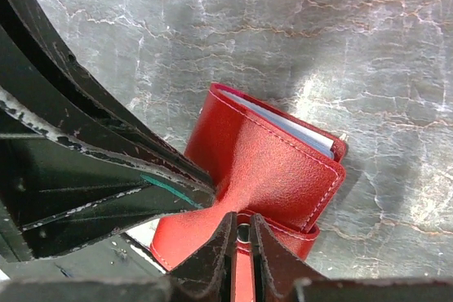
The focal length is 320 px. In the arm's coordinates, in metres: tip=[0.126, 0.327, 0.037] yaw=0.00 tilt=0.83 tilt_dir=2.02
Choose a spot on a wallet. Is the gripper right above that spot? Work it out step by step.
Wallet: pixel (274, 167)
Spot straight below the gripper: (263, 208)
Gap right in the image: about 0.014 m
Gap up in the image: about 0.025 m
Image right, in the arm's axes = (cos(yaw), sin(yaw)) = (cos(0.00), sin(0.00)) = (1.000, 0.000)
Image up, in the arm's axes = (-sin(yaw), cos(yaw)) = (0.000, 1.000)
Move = gap right * image right + gap up * image up = 0.014 * (1.000, 0.000) + 0.025 * (0.000, 1.000) = (0.014, 0.025) m
Target = tip + move = (0.126, 0.327) + (0.014, 0.025) = (0.140, 0.352) m
Length of the move = sqrt(0.014^2 + 0.025^2) = 0.029 m
Lined up (within 0.02 m)? 0.029 >= 0.02, so no
